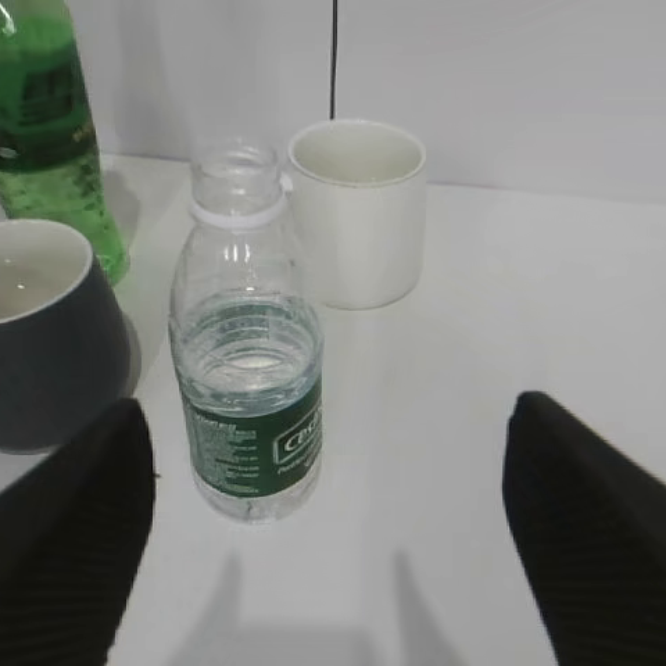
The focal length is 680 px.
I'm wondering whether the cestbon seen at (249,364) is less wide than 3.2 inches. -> Yes
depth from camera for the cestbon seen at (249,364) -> About 23.3 centimetres
